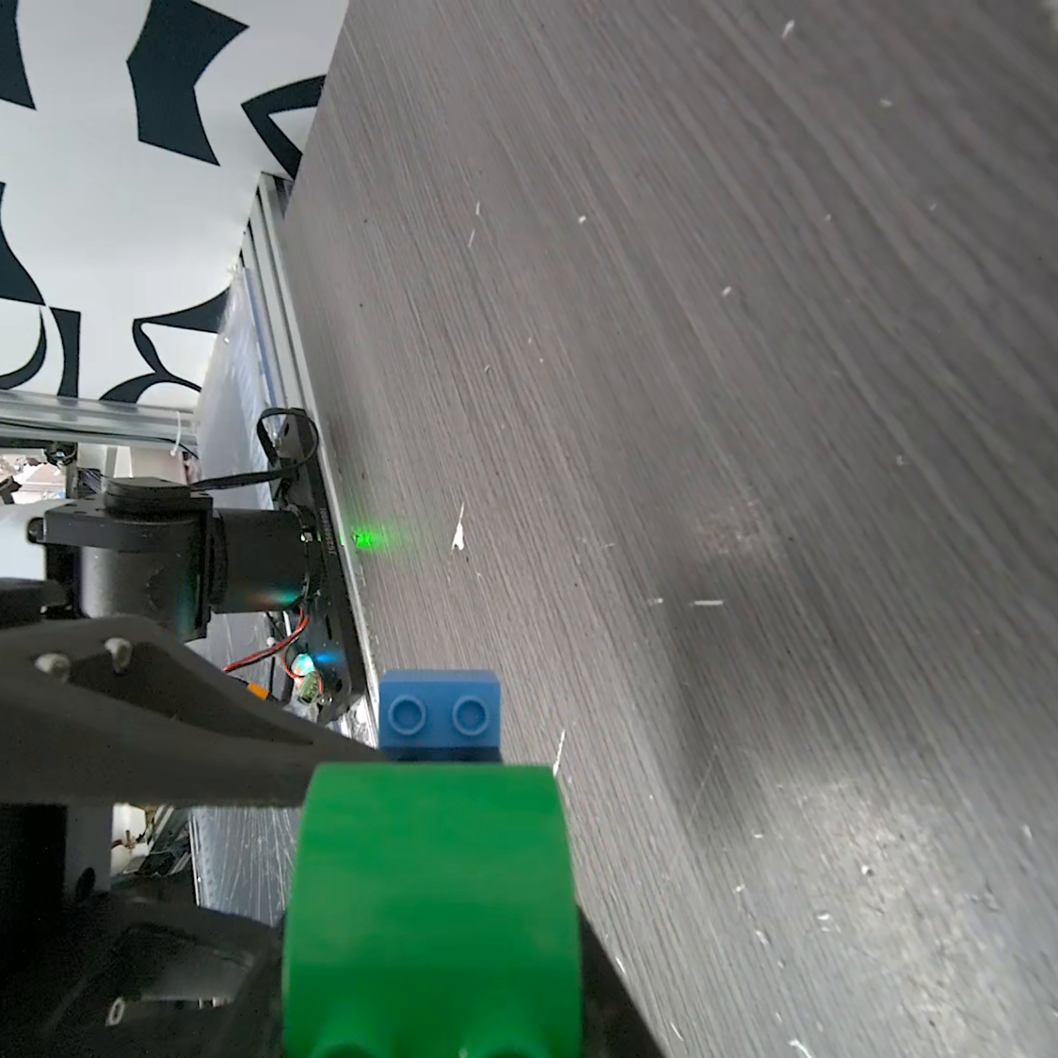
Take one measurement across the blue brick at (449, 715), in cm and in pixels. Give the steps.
Physical size ≈ 3.0 cm
Edges: (378, 715), (501, 715)
Size in pixels = 501 - 378 = 123 px
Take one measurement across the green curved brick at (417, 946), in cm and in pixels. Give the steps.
Physical size ≈ 3.1 cm
Edges: (284, 946), (579, 946)
Size in pixels = 579 - 284 = 295 px
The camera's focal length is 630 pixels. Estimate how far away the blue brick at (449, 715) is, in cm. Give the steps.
Depth = focal length * physical size / size in pixels = 630 * 3.0 / 123 = 15.4 cm
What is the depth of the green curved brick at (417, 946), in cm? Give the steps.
Depth = focal length * physical size / size in pixels = 630 * 3.1 / 295 = 6.6 cm
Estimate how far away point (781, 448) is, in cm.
16.1
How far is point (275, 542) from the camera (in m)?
0.40
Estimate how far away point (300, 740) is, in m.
0.12
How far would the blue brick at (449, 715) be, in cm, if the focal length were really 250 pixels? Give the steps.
Depth = focal length * physical size / size in pixels = 250 * 3.0 / 123 = 6.1 cm
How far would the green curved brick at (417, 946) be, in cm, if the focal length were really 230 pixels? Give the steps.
Depth = focal length * physical size / size in pixels = 230 * 3.1 / 295 = 2.4 cm
